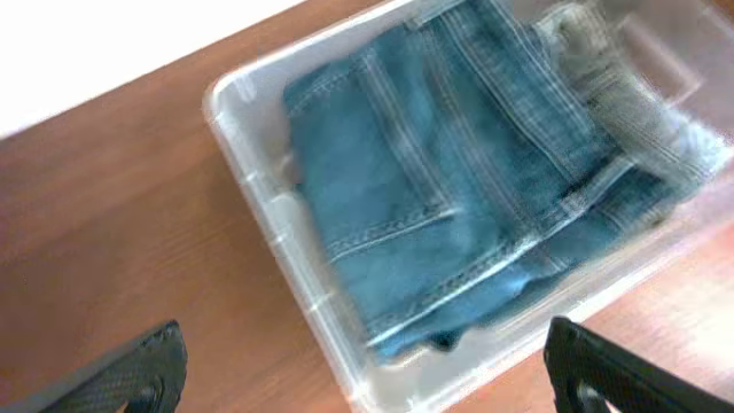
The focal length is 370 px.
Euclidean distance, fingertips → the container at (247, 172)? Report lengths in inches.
about 7.9 in
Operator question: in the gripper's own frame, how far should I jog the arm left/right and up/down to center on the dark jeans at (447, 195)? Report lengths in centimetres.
5.5 cm right, then 3.5 cm down
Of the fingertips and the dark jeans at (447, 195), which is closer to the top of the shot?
the dark jeans at (447, 195)
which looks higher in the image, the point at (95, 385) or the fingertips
the fingertips
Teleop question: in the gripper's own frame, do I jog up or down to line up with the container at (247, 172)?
down
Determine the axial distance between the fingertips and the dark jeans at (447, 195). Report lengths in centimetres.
about 16.6 cm
